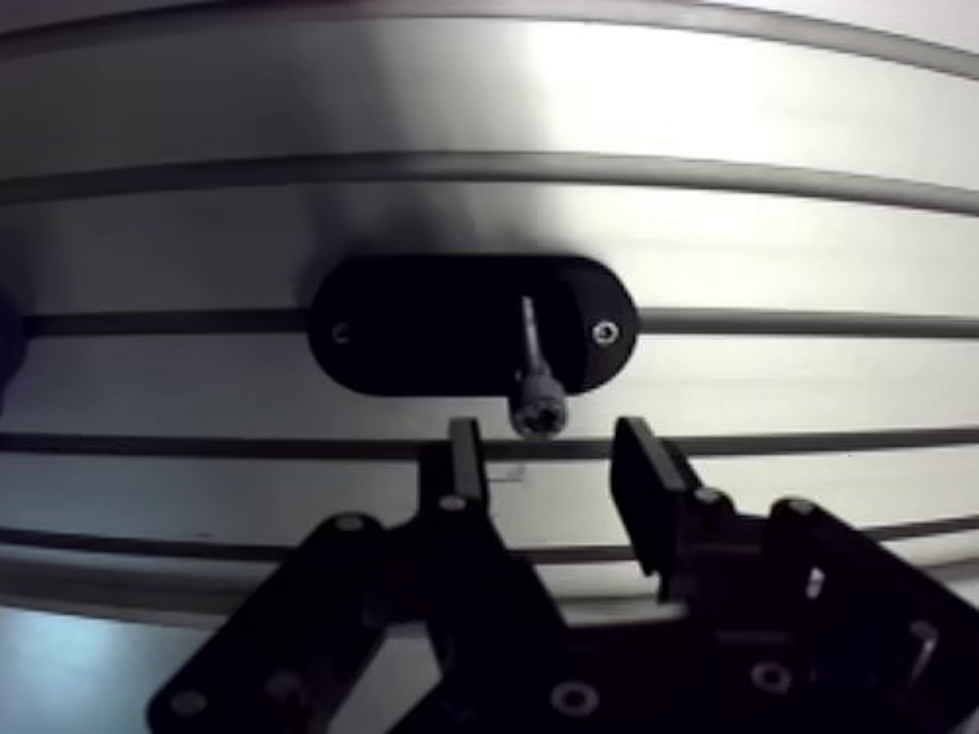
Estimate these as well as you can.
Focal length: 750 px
Give me the width of the black oval holder plate, please. In centimeters, please. approx. 4.3 centimeters
What is the longest dimension of the black oval holder plate (centimeters)? approx. 10.3 centimeters
I'm wondering how far the bolt at (604, 332) is from the black oval holder plate at (413, 317). In centimeters, please. approx. 6.0 centimeters
Distance of the black oval holder plate from the lens (centimeters)? approx. 22.9 centimeters
